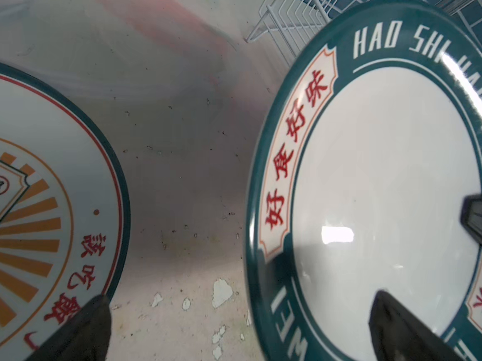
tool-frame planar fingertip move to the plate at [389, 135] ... Right: 73 millimetres and up: 31 millimetres
